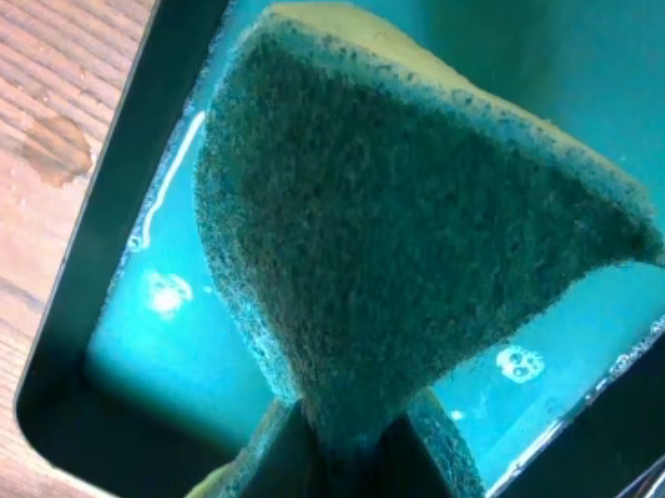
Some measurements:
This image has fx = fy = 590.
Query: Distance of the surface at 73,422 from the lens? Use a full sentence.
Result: The range from the camera to the surface at 73,422 is 237 mm.
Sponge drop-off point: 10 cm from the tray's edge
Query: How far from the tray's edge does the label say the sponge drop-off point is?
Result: The label says it is 10 cm from the tray's edge.
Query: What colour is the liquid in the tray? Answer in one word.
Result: Turquoise
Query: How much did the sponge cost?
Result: Can't tell from the photo.
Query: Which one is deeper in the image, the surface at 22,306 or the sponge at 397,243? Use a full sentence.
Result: Seen from the camera, of the sponge at 397,243 and the surface at 22,306 the further one is the surface at 22,306.
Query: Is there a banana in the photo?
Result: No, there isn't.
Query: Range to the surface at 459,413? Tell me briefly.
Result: The surface at 459,413 sits 230 mm from the camera.
